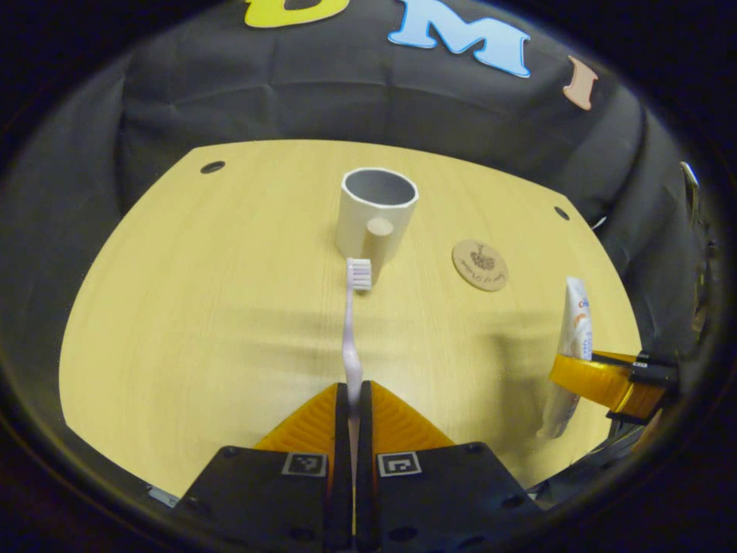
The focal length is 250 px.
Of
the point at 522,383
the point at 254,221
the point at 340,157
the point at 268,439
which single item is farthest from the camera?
the point at 340,157

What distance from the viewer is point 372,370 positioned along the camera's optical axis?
220 millimetres

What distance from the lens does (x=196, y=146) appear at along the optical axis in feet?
1.63

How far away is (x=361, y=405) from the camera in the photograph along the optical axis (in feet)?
0.35

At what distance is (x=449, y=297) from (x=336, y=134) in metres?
0.53

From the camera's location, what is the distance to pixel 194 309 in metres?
0.22

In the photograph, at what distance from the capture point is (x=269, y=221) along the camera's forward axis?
1.060ft

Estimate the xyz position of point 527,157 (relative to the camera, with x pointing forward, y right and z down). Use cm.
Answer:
(51.1, 46.2, -38.3)

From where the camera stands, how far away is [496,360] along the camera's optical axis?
24.2 cm

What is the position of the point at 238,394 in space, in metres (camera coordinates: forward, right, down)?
(0.181, -0.119, 0.125)

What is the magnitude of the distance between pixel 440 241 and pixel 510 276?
0.12 meters

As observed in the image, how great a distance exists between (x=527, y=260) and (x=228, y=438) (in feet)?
1.61

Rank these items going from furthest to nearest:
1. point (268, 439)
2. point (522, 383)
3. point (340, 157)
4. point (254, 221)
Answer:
point (340, 157)
point (254, 221)
point (522, 383)
point (268, 439)

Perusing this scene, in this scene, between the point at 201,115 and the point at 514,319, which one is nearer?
the point at 514,319

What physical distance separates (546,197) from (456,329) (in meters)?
0.59

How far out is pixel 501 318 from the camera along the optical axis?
280 mm

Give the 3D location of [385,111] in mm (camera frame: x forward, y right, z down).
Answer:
(465, 52, -448)

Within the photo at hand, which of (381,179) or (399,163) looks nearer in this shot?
(381,179)

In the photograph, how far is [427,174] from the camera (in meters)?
0.47

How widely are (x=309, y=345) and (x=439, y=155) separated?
580 mm

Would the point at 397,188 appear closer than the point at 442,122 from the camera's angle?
Yes

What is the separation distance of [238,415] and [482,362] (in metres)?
0.26

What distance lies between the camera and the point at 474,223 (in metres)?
0.39
